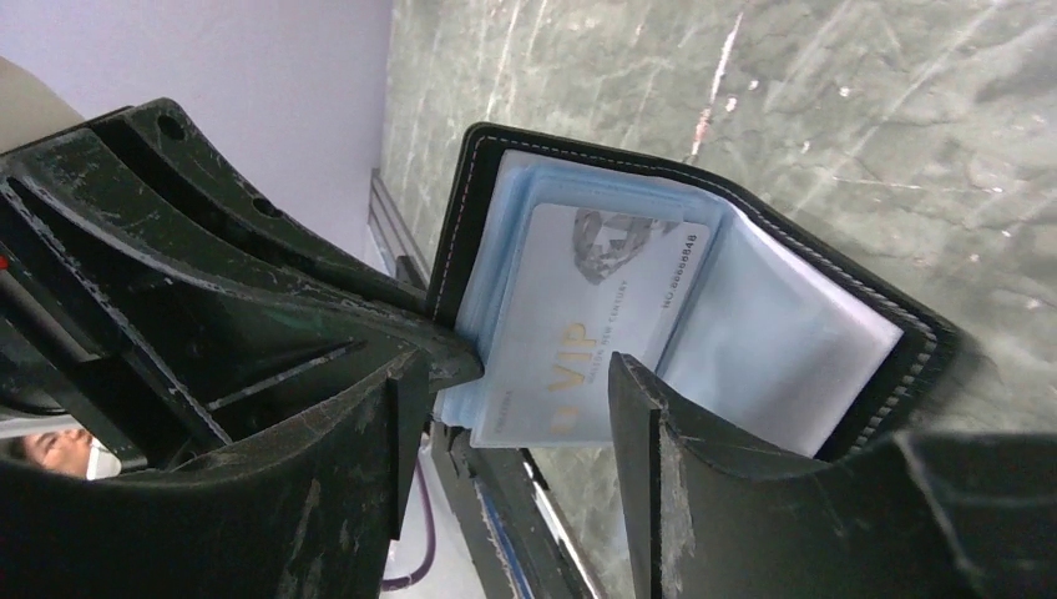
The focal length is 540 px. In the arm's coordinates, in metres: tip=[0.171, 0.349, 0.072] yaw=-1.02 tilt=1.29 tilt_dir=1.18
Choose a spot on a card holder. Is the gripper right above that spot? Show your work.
Card holder: at (805, 350)
Spot straight below the gripper: (671, 356)
Gap right in the picture ≈ 0.049 m
Gap up in the picture ≈ 0.006 m
Picture right, in the arm's axes = (cos(yaw), sin(yaw)) = (cos(-1.02), sin(-1.02)) = (0.523, -0.852)
Picture up, in the arm's axes = (-sin(yaw), cos(yaw)) = (0.852, 0.523)
Move = gap right · picture right + gap up · picture up = 0.049 · (0.523, -0.852) + 0.006 · (0.852, 0.523) = (0.031, -0.039) m
Target = tip + move = (0.171, 0.349) + (0.031, -0.039) = (0.202, 0.310) m
Length of the move = √(0.031² + (-0.039)²) = 0.050 m
Lined up (within 0.02 m)? 0.050 ≥ 0.02, so no
